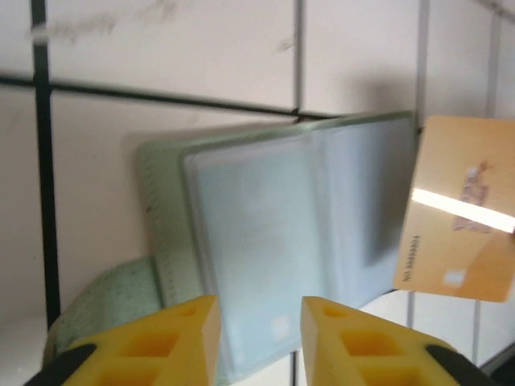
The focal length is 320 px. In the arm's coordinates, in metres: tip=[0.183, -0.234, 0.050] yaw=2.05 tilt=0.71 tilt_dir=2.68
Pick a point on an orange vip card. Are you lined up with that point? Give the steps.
Orange vip card: at (456, 251)
Going straight down, the gripper lands at: (211, 280)
Offset right in the picture ≈ 0.108 m
Offset up in the picture ≈ 0.004 m
Picture right, in the arm's axes = (cos(yaw), sin(yaw)) = (cos(2.05), sin(2.05)) = (-0.461, 0.887)
Picture up, in the arm's axes = (-sin(yaw), cos(yaw)) = (-0.887, -0.461)
Move = offset right * picture right + offset up * picture up = 0.108 * (-0.461, 0.887) + 0.004 * (-0.887, -0.461) = (-0.053, 0.094) m
New position = tip + move = (0.183, -0.234) + (-0.053, 0.094) = (0.130, -0.140) m
Length of the move = sqrt((-0.053)^2 + 0.094^2) = 0.108 m
Lined up (within 0.02 m)? 0.108 >= 0.02, so no
